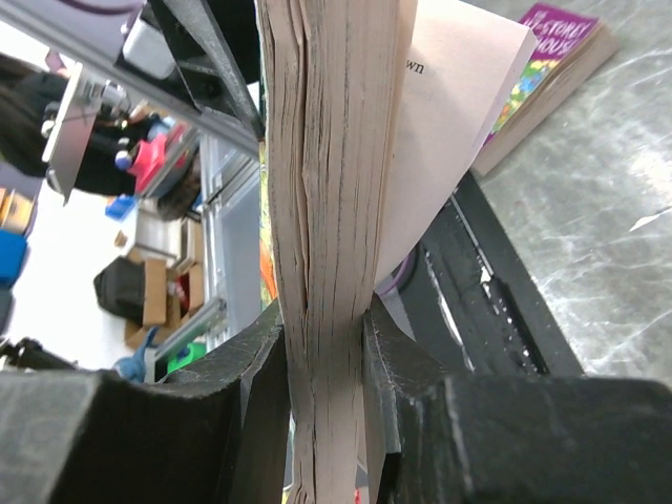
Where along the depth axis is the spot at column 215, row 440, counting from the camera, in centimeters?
5.6 cm

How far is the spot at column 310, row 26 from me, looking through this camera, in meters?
0.078 m

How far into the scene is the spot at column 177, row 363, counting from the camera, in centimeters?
92.2 cm

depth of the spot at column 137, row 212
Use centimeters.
247.9 cm

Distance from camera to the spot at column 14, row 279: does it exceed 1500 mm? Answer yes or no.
yes

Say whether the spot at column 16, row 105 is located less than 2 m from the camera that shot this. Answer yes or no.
yes

